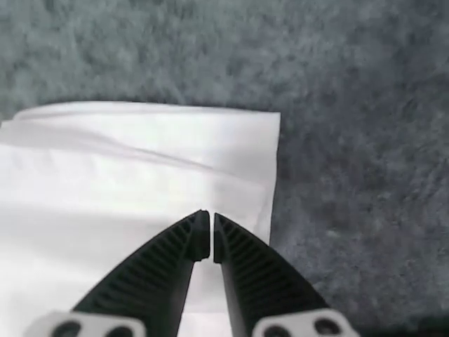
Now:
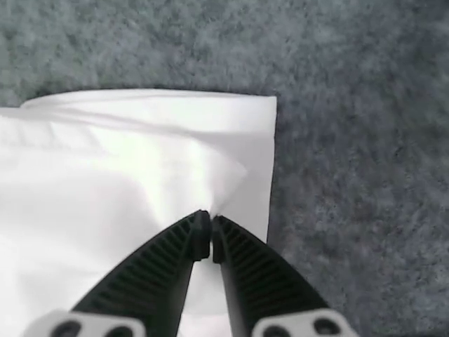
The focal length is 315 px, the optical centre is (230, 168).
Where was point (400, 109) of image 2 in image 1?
[405, 59]
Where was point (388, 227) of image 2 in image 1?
[401, 193]
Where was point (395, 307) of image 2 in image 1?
[416, 283]
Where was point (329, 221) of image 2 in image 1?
[337, 189]
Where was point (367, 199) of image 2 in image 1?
[376, 162]
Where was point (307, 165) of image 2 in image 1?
[308, 128]
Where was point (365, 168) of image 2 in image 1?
[372, 128]
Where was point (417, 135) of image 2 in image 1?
[425, 86]
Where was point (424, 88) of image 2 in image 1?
[428, 33]
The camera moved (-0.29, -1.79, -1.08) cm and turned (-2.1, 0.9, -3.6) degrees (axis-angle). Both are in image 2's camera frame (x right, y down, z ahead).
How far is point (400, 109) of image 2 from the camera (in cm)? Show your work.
In image 1: (405, 59)
Lens distortion: small
Without the rotation = (405, 59) rotated by (2.1, -0.9, 3.6) degrees = (408, 58)
Parallax in y = 58 - 109 = -51 px
Pixels from centre = 58 - 168 = -110 px
Depth = (focal length * move down - pixels from centre * move ahead) / parallax = (315 * (-1.79) - (-110) * (-1.08)) / (-51) = (-563.85 - 118.8) / (-51) = -682.65 / (-51) = 13.4 cm
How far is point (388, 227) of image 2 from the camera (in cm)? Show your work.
In image 1: (401, 193)
Lens distortion: small
Without the rotation = (401, 193) rotated by (2.1, -0.9, 3.6) degrees = (393, 192)
Parallax in y = 192 - 227 = -35 px
Pixels from centre = 192 - 168 = 24 px
Depth = (focal length * move down - pixels from centre * move ahead) / parallax = (315 * (-1.79) - 24 * (-1.08)) / (-35) = (-563.85 - (-25.92)) / (-35) = -537.93 / (-35) = 15.4 cm
